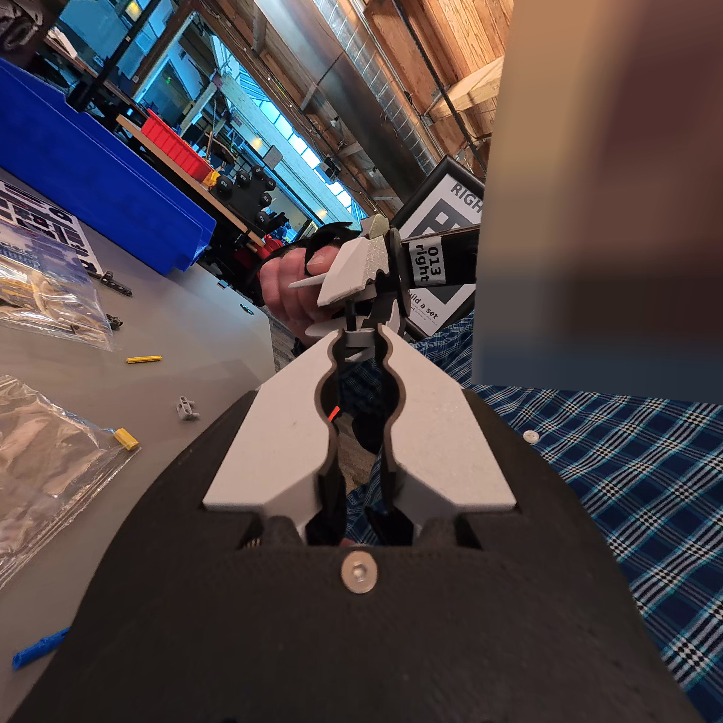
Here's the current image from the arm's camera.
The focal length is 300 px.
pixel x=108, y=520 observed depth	172 millimetres
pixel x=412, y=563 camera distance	50 millimetres
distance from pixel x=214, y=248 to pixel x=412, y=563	2262 millimetres
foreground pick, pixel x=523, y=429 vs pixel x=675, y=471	pixel x=675, y=471
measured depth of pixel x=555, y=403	236 millimetres
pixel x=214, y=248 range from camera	1955 millimetres
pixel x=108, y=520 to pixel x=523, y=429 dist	285 millimetres
